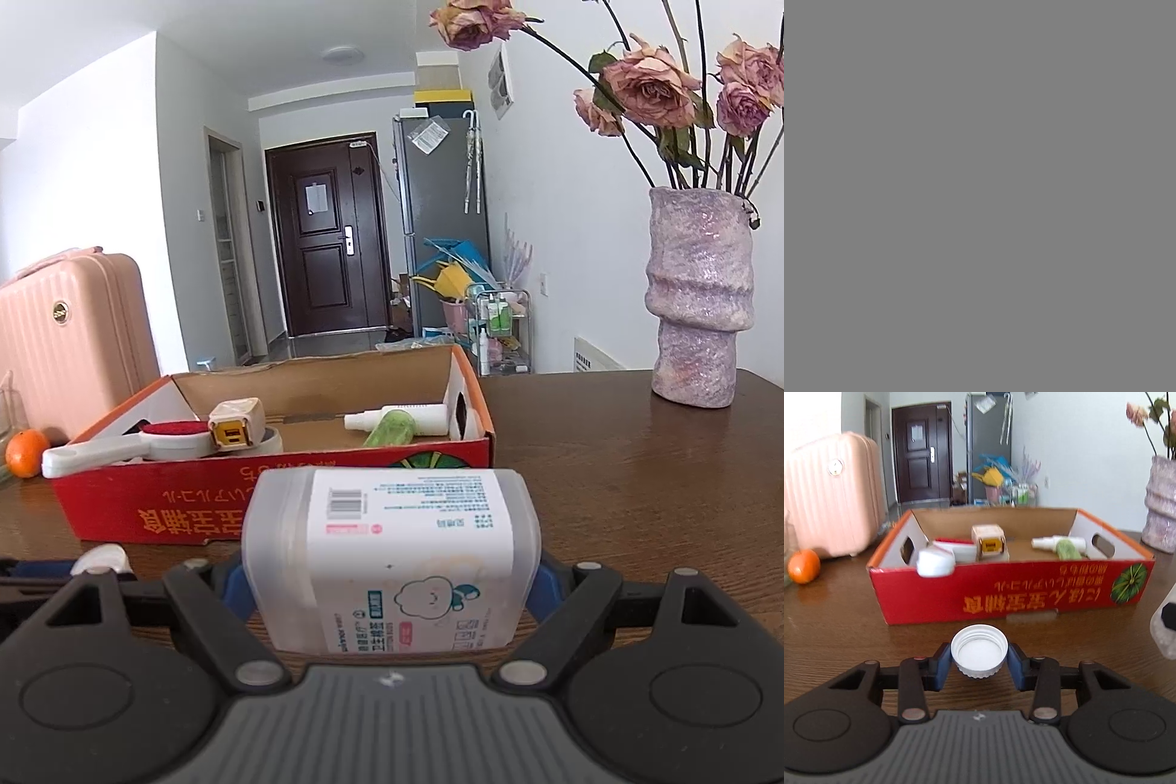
How far back from the lens is the red cardboard box at (1012, 588)?
A) 403 mm
B) 757 mm
C) 214 mm
D) 1421 mm
Answer:
C
How far off is the pink suitcase at (816, 494) from whoever took this picture?
A) 291 mm
B) 484 mm
Answer:
A
Does the gap between the lens and the white spray bottle at (1055, 540) exceed 600 mm?
A) Yes
B) No
Answer:
B
So how much further back is the point at (900, 500) than the brown wooden table at (831, 621), then?
A) 3984 mm
B) 2371 mm
Answer:
A
Find the distance between the point at (972, 415) and the camera.
A) 2175 mm
B) 1116 mm
Answer:
A
Camera-to-white screw cap at (979, 655) range?
A) 144 mm
B) 72 mm
Answer:
A
i need the depth for the point at (809, 496)
A) 1000 mm
B) 537 mm
C) 288 mm
Answer:
C
